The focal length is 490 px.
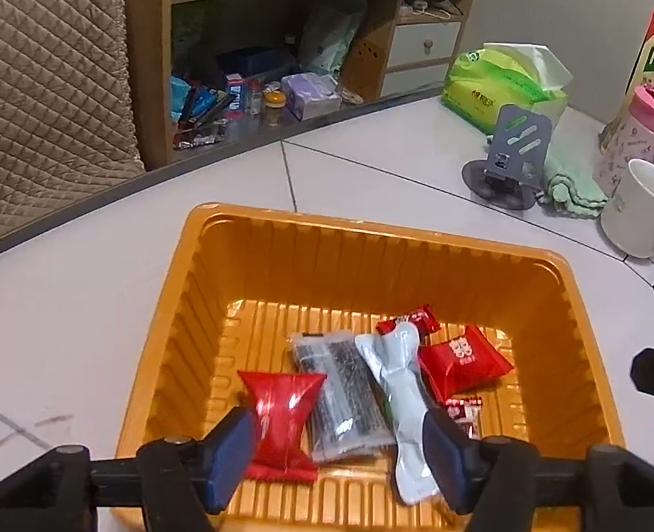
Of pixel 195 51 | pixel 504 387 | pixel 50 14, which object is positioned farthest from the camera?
pixel 195 51

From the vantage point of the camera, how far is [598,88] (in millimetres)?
1087

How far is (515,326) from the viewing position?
36.0 centimetres

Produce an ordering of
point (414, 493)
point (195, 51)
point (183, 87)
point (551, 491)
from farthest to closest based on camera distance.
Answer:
1. point (195, 51)
2. point (183, 87)
3. point (414, 493)
4. point (551, 491)

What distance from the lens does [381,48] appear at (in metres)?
1.159

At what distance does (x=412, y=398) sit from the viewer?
290mm

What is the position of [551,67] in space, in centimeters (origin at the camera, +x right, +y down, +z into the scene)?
(27.4, -25.0, 53.1)

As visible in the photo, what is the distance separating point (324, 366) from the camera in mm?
298

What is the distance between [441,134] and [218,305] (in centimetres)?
38.1

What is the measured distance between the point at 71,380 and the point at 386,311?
231 mm

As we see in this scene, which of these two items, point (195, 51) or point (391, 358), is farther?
point (195, 51)

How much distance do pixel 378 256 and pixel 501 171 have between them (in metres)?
0.212

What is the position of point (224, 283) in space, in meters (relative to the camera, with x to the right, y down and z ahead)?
(-0.072, 0.012, 0.341)

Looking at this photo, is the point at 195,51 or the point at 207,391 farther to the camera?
the point at 195,51

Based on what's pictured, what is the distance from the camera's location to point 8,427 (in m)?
0.259

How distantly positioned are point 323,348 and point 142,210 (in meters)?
0.217

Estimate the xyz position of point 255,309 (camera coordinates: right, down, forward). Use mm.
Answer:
(-51, 31, 354)

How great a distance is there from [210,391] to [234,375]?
0.020m

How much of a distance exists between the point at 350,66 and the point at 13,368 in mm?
1158

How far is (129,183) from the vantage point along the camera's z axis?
43.1 centimetres

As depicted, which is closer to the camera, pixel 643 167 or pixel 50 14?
pixel 643 167

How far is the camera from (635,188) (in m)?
0.432

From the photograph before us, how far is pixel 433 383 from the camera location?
30.8 centimetres
